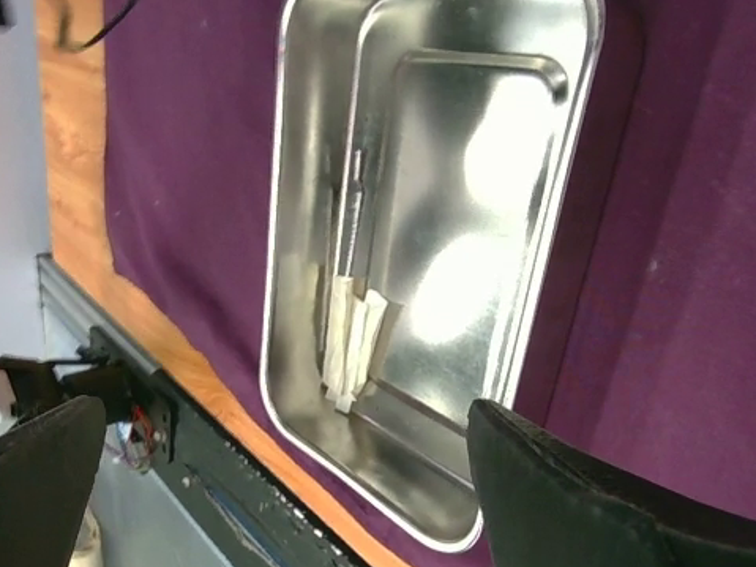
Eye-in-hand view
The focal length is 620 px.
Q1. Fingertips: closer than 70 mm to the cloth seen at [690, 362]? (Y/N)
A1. N

